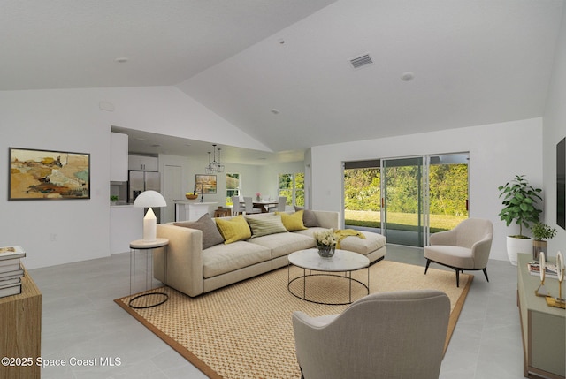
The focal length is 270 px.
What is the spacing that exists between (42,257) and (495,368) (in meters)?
5.78

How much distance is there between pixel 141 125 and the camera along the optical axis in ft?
17.6

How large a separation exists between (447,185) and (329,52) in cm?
362

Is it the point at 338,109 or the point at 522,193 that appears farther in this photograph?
the point at 338,109

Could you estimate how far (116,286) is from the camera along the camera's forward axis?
11.2 feet

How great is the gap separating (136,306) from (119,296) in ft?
1.57

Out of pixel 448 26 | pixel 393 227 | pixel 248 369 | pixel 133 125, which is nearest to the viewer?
pixel 248 369

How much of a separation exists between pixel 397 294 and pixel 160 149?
789cm

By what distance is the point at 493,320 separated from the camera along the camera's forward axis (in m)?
2.57

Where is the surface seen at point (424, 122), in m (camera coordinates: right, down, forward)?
(2.77, -1.31, 5.24)

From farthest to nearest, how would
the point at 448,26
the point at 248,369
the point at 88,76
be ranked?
the point at 88,76 → the point at 448,26 → the point at 248,369

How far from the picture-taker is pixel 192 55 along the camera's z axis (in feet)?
13.0

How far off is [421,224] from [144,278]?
531 cm

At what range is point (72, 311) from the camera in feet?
8.92

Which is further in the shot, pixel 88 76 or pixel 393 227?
pixel 393 227

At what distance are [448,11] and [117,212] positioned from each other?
6.01m

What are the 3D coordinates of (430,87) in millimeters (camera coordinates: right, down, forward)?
(2345, -1634, 4281)

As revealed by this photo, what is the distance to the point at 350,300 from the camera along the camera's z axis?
296 cm

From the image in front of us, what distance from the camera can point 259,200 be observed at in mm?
10570

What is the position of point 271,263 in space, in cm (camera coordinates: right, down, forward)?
(-17, 107, 386)

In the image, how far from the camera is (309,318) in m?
1.46

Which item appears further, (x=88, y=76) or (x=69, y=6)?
(x=88, y=76)

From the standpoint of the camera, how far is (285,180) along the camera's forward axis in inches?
458
